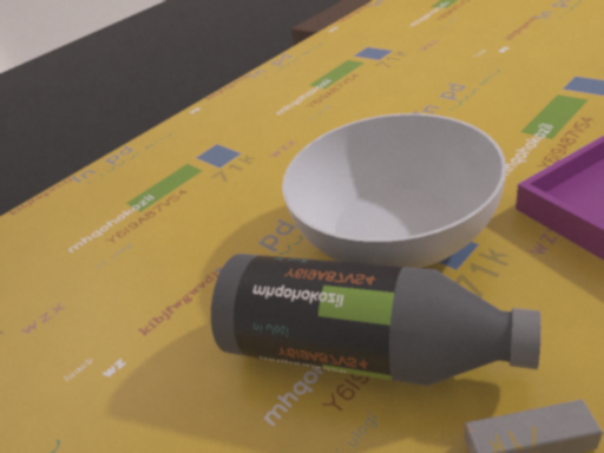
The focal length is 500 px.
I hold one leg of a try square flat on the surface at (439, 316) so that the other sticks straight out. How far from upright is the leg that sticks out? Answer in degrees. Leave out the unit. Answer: 38
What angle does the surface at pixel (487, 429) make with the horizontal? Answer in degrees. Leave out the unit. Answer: 0
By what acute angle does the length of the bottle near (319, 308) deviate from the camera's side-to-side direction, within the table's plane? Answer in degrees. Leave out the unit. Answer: 18
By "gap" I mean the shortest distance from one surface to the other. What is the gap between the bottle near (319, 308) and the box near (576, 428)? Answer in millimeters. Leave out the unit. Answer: 17
